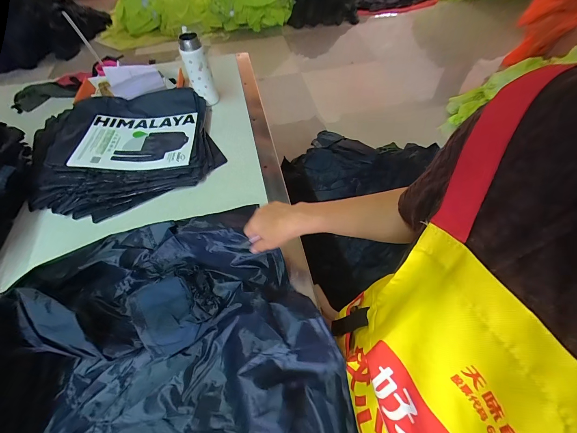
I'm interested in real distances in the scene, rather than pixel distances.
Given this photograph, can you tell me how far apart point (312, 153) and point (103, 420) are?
91.9 centimetres

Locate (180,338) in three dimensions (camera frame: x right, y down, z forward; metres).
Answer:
(-0.177, 0.200, 0.428)

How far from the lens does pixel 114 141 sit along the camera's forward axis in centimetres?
70.1

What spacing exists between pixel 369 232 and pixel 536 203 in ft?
0.846

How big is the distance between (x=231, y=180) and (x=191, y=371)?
420 millimetres

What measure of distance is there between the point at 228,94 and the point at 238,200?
0.681 m

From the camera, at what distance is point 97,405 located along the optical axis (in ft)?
1.324

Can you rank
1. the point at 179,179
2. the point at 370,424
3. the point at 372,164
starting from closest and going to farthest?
the point at 370,424 → the point at 179,179 → the point at 372,164

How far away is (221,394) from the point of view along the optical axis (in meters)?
0.411

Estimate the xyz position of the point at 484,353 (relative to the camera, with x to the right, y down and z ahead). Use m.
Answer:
(0.133, 0.093, 0.177)

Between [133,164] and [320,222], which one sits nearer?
[320,222]

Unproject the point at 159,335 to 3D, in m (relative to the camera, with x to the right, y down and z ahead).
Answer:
(-0.211, 0.194, 0.426)

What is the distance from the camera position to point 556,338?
0.148m

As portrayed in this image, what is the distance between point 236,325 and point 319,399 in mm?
172

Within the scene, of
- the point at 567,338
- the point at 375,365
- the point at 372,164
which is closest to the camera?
the point at 567,338

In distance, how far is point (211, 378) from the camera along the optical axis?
0.421 metres

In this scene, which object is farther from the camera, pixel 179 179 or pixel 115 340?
pixel 179 179

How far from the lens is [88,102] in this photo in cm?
77.0

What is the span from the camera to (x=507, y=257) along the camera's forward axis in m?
0.167

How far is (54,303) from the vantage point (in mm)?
411

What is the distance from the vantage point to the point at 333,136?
1.101 meters

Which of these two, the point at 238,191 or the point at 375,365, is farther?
the point at 238,191

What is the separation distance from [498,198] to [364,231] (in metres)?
0.241
